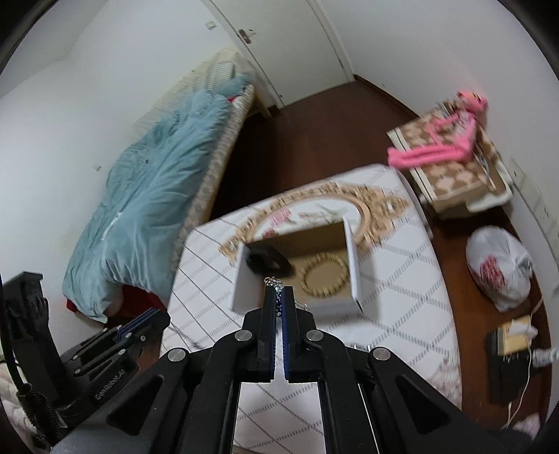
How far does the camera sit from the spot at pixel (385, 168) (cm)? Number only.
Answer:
39.3
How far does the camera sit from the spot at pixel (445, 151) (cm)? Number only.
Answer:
55.8
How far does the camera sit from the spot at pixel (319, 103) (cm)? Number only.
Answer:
175.1
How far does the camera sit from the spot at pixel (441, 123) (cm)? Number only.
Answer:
56.9
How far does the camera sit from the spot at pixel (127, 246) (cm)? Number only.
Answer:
48.8
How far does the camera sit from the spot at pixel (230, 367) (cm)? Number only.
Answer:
6.2
